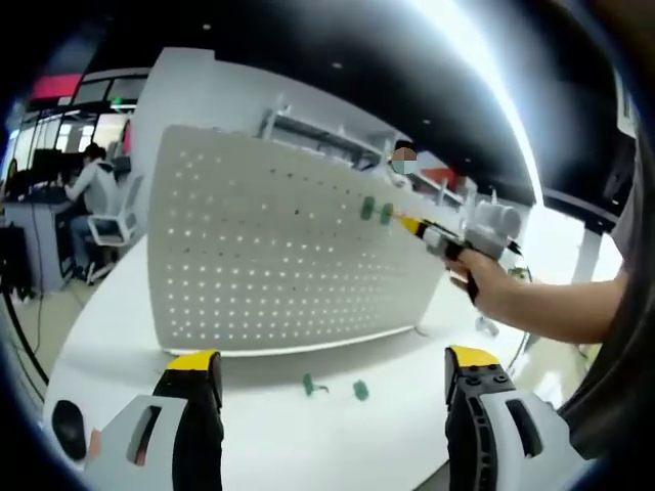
Distance of the white bench located at (256,430) from the lens?
A. 0.327 meters B. 0.217 meters

B

Depth estimate for the upright white pegboard located at (266,256), please.
A. 0.874 meters B. 0.322 meters C. 0.530 meters

B

Less than 0.73 meters between the lens and the small green hook located at (311,386)?
A. No B. Yes

B

What is the depth value of the surface at (207,103)?
A. 5.779 meters B. 2.721 meters C. 3.965 meters D. 1.867 meters

D

I'm wondering how far the small green hook located at (311,386) is from the white bench located at (256,430).
A. 0.074 meters B. 0.132 meters

B

Estimate the distance that separates the surface at (420,78) and the surface at (316,425).
A. 11.849 meters B. 23.869 meters C. 2.920 meters D. 5.882 meters

C

How much is the distance from the upright white pegboard located at (266,256) to the surface at (462,178)?
A. 3.335 meters B. 5.202 meters

B

